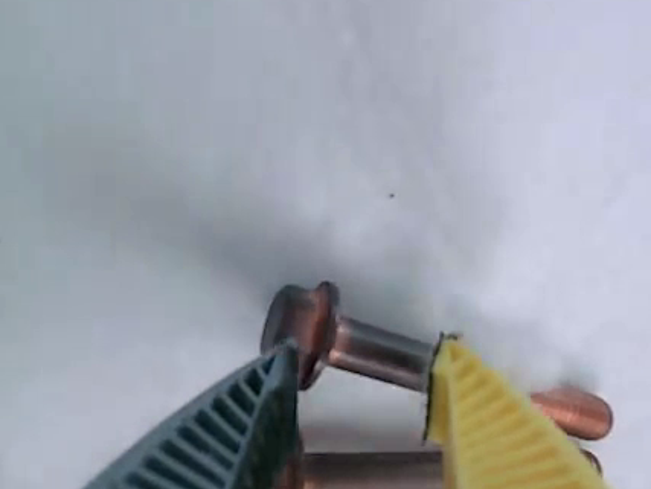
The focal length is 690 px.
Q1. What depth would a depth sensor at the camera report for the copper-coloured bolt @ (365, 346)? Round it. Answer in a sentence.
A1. The camera depth at the copper-coloured bolt @ (365, 346) is 5 in.

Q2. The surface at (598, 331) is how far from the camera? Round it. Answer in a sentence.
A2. The range from the camera to the surface at (598, 331) is 6 in.

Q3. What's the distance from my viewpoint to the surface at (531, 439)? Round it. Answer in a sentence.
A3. From the viewpoint of this photo, the surface at (531, 439) is 4 in away.

